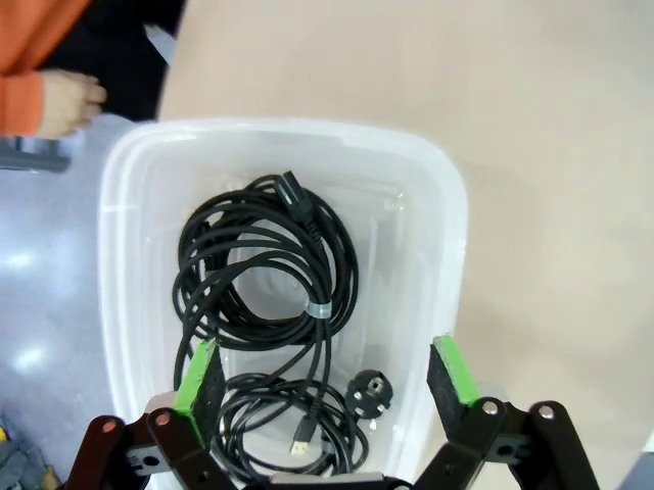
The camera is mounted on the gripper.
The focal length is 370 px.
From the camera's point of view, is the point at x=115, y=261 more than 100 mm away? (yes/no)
Yes.
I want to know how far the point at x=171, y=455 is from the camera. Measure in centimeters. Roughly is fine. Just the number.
8
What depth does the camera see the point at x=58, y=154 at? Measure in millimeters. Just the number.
1366
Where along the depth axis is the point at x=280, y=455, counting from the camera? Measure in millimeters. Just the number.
326
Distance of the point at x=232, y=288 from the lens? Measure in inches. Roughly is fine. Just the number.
11
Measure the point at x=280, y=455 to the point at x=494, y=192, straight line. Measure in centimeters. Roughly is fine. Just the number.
31
